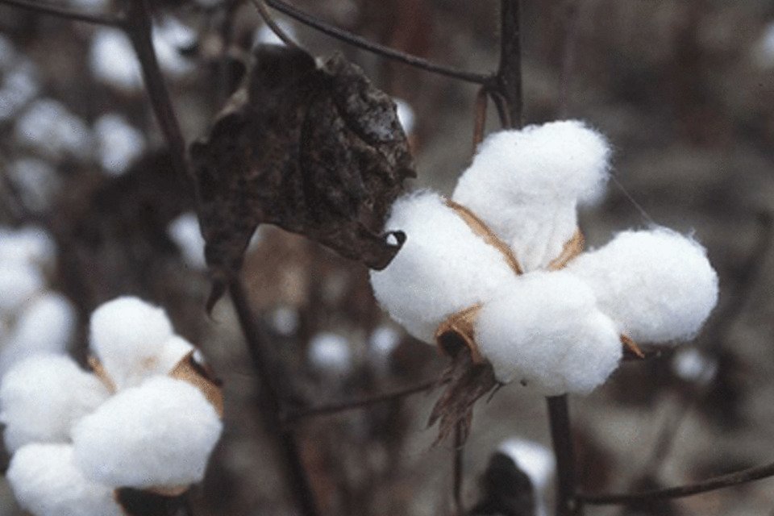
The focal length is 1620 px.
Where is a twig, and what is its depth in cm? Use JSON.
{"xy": [357, 402], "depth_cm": 43.9}
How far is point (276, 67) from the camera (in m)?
0.350
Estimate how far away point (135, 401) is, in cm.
39.7
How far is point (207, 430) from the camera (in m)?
0.404
